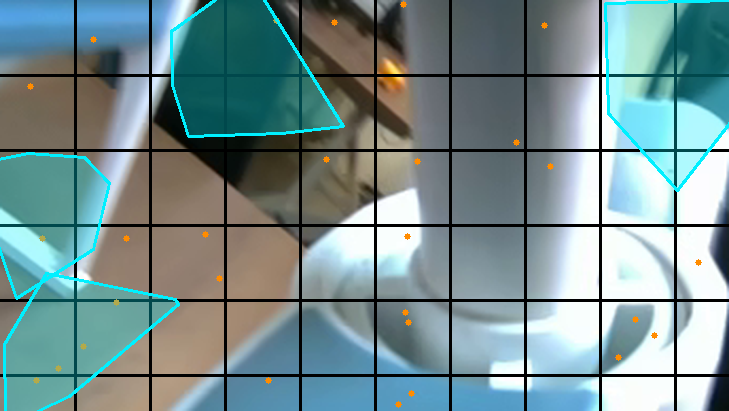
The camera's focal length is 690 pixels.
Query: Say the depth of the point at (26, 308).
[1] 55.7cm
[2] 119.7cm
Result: [1] 55.7cm
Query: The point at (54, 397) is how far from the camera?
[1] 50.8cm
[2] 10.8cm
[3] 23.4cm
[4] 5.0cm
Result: [1] 50.8cm
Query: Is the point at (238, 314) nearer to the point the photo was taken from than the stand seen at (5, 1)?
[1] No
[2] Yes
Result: [1] No
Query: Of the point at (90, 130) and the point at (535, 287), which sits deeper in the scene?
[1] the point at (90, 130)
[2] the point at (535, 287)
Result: [1] the point at (90, 130)
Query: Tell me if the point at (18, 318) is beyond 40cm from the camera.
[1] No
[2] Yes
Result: [2] Yes
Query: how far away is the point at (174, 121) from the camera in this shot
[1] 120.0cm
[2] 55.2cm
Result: [1] 120.0cm
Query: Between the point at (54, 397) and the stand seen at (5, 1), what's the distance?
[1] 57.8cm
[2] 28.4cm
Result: [2] 28.4cm
